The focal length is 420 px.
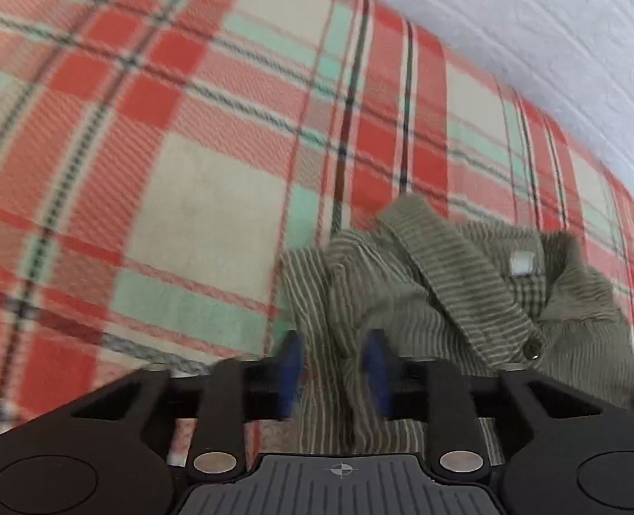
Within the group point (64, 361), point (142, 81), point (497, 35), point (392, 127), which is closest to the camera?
point (64, 361)

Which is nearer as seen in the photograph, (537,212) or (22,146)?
(22,146)

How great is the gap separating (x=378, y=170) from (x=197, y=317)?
0.17 m

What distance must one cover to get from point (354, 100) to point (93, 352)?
249 millimetres

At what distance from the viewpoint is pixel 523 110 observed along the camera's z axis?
16.60 inches

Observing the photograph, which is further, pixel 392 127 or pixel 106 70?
pixel 392 127

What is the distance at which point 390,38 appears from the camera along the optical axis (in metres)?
0.35

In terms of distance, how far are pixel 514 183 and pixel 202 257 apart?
29.4cm

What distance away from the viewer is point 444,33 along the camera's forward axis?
1.455 feet

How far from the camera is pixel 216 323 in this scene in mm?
201

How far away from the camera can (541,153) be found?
0.40m

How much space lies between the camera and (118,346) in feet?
0.57

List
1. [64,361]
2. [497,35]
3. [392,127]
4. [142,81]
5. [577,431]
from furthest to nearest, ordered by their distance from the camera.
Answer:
1. [497,35]
2. [392,127]
3. [142,81]
4. [64,361]
5. [577,431]

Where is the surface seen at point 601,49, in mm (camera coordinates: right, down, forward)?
(367, -267, 400)

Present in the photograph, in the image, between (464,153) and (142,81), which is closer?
(142,81)

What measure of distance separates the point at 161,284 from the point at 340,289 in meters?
0.09

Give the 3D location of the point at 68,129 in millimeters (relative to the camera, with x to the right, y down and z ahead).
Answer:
(-139, -69, 195)

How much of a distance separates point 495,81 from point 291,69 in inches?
10.53

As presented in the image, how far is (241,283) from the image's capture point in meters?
0.21

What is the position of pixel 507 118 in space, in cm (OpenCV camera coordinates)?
(20.1, -14.6, 39.4)

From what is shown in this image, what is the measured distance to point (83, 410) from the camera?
0.241 ft

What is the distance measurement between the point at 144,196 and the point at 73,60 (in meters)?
0.11

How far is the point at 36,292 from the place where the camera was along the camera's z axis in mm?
163
